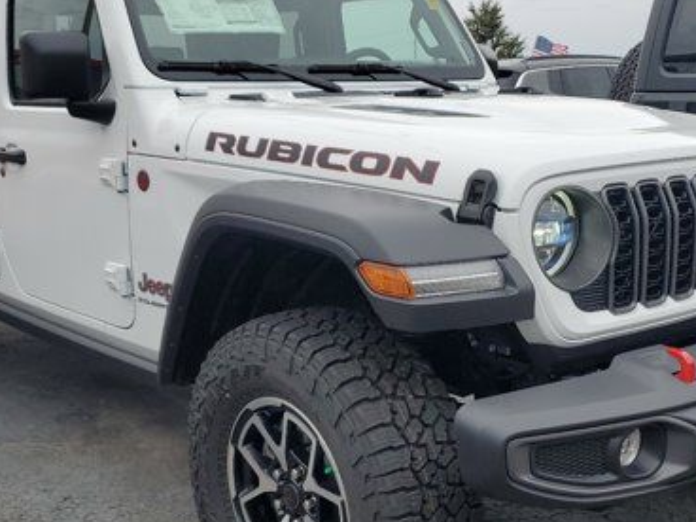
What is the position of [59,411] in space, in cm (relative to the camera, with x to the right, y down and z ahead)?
(-131, 68, 462)

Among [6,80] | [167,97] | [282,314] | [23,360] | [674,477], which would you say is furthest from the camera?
[23,360]

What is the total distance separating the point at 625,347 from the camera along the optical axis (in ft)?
8.18

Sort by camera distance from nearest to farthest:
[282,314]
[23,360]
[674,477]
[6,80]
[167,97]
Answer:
[674,477], [282,314], [167,97], [6,80], [23,360]

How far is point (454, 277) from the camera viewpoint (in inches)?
85.9

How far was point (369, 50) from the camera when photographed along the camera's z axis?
3.84 metres

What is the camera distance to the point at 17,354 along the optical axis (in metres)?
5.55

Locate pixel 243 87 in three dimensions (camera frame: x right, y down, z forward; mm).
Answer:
(-339, -558, 3335)

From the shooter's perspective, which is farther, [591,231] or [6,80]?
[6,80]

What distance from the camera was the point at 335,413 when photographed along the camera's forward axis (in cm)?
230

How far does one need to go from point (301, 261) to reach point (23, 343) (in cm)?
341

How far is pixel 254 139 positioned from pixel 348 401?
868 mm

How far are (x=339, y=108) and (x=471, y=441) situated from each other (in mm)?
1262

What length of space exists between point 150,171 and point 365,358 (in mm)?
1124

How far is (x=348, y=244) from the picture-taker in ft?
7.40

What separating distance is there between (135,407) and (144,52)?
1.94 metres

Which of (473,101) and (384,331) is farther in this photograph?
(473,101)

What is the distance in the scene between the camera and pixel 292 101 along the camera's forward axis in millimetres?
3214

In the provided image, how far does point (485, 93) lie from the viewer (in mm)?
3933

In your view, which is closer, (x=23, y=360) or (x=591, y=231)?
(x=591, y=231)

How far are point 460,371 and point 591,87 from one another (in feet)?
27.2

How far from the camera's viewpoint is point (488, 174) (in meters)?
2.30

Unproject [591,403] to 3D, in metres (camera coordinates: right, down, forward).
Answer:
(0.52, 0.30, 2.17)
